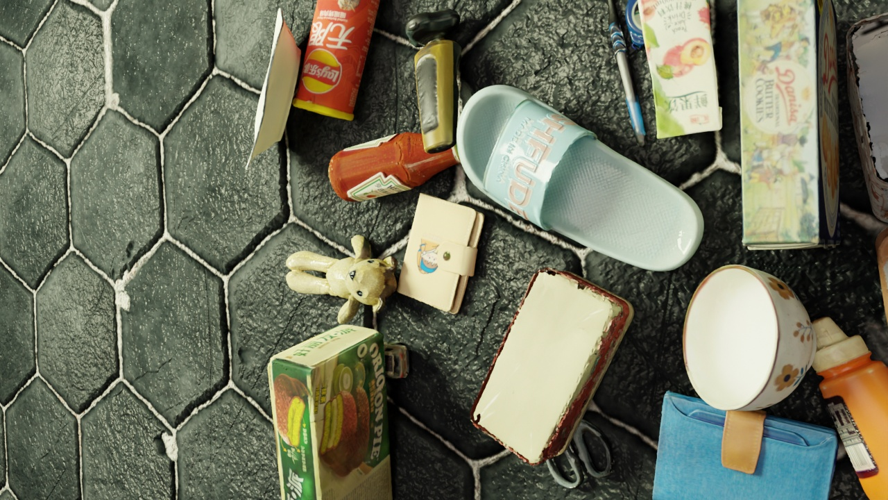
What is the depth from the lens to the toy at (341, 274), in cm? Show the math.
Opposite edges: (285, 279), (396, 279)
Actual size across the line of sight ≈ 12.8 cm
Size in pixels = 396 - 285 = 111 px
Focal length ≈ 640 px
Distance from the camera = focal length * actual size / size in pixels = 640 * 12.8 / 111 = 73.8 cm
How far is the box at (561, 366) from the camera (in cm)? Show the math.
Opposite edges: (593, 283), (508, 450)
Actual size across the line of sight ≈ 17.2 cm
Size in pixels = sqrt((593 - 508)^2 + (450 - 283)^2) = 187 px
Distance from the camera = focal length * actual size / size in pixels = 640 * 17.2 / 187 = 58.9 cm
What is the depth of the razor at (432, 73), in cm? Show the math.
Opposite edges: (432, 11), (432, 153)
Actual size across the line of sight ≈ 14.3 cm
Size in pixels = 153 - 11 = 142 px
Distance from the camera = focal length * actual size / size in pixels = 640 * 14.3 / 142 = 64.5 cm
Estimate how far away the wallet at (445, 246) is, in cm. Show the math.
Opposite edges: (456, 203), (428, 305)
Actual size across the line of sight ≈ 11.4 cm
Size in pixels = sqrt((456 - 428)^2 + (305 - 203)^2) = 106 px
Distance from the camera = focal length * actual size / size in pixels = 640 * 11.4 / 106 = 68.8 cm
